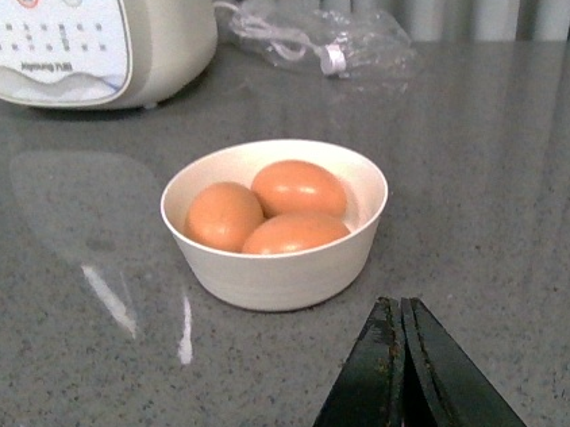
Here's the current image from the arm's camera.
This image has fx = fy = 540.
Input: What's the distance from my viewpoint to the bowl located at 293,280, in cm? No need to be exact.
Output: That's 25 cm.
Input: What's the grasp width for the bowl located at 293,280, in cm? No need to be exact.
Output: Maybe 11 cm.
